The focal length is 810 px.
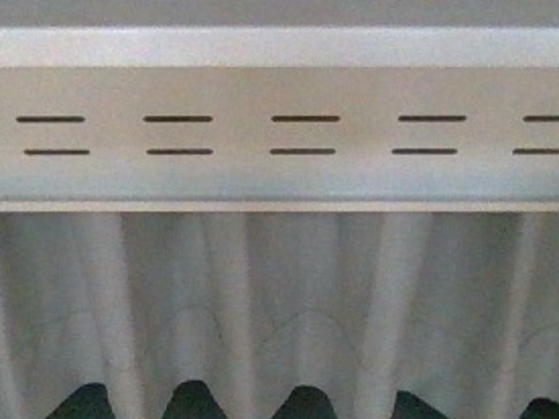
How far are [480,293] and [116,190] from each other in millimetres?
354

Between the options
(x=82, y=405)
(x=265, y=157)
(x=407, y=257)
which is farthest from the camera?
(x=82, y=405)

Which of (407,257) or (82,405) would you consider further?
(82,405)

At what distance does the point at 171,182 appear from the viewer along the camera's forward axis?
58.8 cm

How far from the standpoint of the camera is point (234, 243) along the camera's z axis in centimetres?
69.1

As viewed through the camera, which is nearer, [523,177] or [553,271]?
[523,177]

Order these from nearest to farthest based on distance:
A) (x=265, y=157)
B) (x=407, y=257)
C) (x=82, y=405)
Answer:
(x=265, y=157), (x=407, y=257), (x=82, y=405)

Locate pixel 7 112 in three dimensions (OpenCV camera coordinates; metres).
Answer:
(-0.186, -0.066, 0.542)

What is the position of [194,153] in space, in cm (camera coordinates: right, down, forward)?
(-6.1, -4.0, 57.6)

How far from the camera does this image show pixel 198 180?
589 mm

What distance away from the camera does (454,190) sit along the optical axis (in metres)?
0.61

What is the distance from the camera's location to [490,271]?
2.424 feet

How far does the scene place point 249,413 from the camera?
772 millimetres

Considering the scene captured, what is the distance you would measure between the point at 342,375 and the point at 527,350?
0.18 m

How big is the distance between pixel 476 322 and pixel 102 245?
35.3 centimetres

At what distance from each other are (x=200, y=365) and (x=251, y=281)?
114mm

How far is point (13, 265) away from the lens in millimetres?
696

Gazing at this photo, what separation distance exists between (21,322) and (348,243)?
300 millimetres

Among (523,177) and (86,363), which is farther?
(86,363)

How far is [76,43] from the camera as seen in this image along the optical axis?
349 mm

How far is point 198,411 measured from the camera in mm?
809

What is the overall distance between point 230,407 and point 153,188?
11.22 inches

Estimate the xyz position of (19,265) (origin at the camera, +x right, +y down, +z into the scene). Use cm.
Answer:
(-23.0, 4.9, 70.1)
